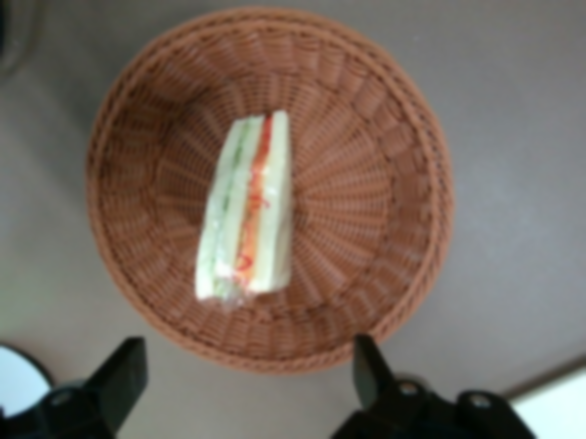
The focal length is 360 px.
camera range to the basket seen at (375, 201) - 0.303 m
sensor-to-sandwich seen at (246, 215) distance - 0.235 m
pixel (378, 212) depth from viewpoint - 0.306 m
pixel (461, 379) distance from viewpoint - 0.357 m
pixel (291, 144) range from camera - 0.298 m
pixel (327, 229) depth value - 0.311 m
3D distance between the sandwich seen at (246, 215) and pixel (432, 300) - 0.209 m
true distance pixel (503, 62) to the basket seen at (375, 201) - 0.147 m
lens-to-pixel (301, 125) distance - 0.294 m
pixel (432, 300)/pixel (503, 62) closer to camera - pixel (503, 62)
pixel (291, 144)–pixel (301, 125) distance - 0.018 m
